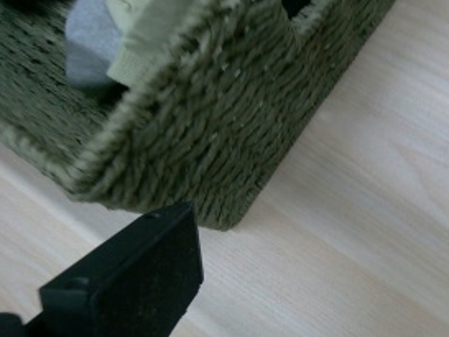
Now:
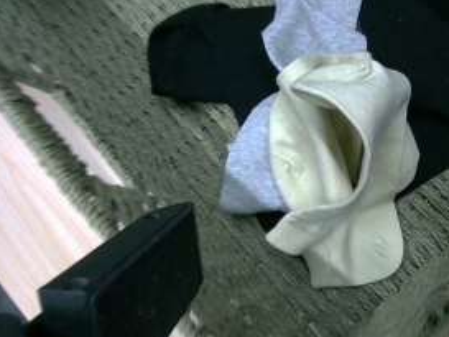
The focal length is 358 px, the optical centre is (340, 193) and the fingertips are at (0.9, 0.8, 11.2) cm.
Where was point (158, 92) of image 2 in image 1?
out of view
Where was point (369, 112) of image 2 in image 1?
out of view
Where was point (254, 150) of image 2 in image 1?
[92, 6]
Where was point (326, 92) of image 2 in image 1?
out of view
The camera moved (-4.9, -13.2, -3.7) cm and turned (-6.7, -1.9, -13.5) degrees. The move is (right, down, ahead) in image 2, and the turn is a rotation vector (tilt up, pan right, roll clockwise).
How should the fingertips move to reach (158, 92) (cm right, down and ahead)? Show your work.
Match in image 1: out of view, so can't triangulate
Depth ≈ 25.1 cm
Right of the camera = (x − centre x) × depth ÷ focal length = (158 − 340) × 25.1 ÷ 358 = -12.8 cm
Down from the camera = (y − centre y) × depth ÷ focal length = (92 − 193) × 25.1 ÷ 358 = -7.1 cm
Offset = (right, down, depth) − fingertips = (-12.8, -7.1, 25.1) − (0.9, 0.8, 11.2) = (-13.7, -7.9, 13.9) cm
Would closing now pinch that exact spot? no
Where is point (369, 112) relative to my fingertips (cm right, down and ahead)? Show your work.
Match in image 1: out of view, so can't triangulate
Depth ≈ 17.7 cm
Right of the camera = (x − centre x) × depth ÷ focal length = (369 − 340) × 17.7 ÷ 358 = 1.4 cm
Down from the camera = (y − centre y) × depth ÷ focal length = (112 − 193) × 17.7 ÷ 358 = -4.0 cm
Offset = (right, down, depth) − fingertips = (1.4, -4.0, 17.7) − (0.9, 0.8, 11.2) = (0.5, -4.8, 6.5) cm
Would closing now pinch that exact spot? no
